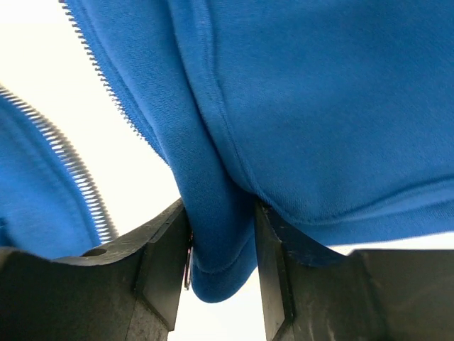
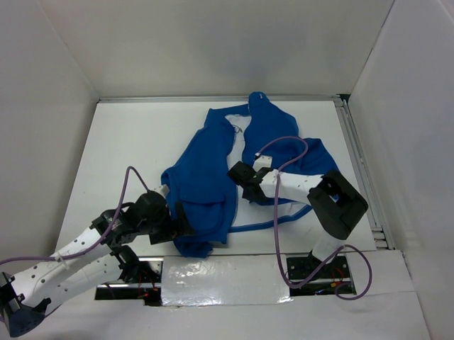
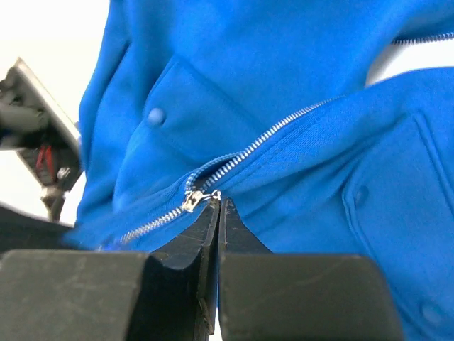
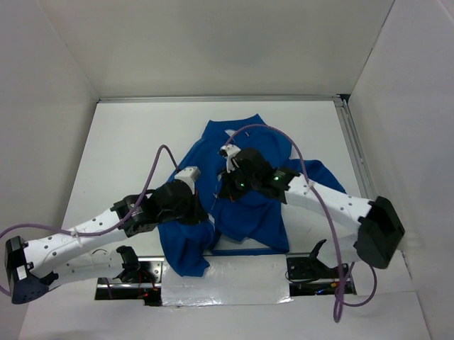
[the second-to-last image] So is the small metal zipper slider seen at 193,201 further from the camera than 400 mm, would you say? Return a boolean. False
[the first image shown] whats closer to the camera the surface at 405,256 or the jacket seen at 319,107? The surface at 405,256 is closer.
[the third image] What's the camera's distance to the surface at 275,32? It's 232 mm away.
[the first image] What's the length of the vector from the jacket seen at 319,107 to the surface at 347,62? approx 20 mm
